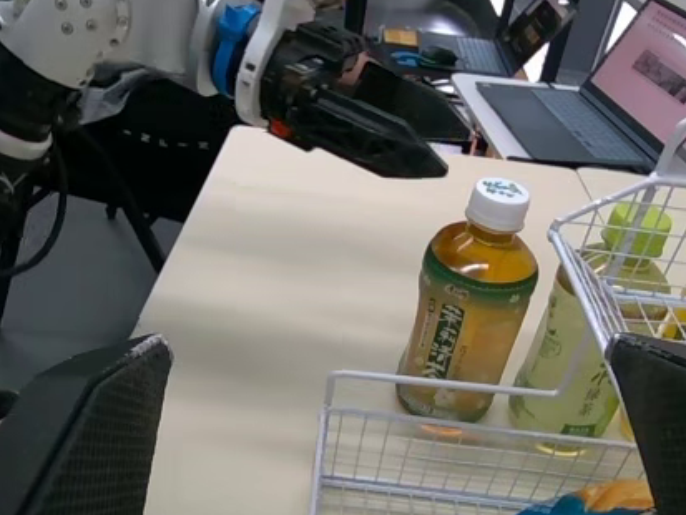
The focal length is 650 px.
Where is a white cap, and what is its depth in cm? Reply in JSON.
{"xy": [499, 203], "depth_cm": 31.7}
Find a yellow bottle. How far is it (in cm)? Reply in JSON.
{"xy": [480, 269], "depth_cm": 33.2}
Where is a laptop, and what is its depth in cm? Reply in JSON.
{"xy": [671, 65], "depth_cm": 104.4}
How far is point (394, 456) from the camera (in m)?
0.369
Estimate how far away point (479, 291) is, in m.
0.332
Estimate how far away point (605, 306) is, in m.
0.246
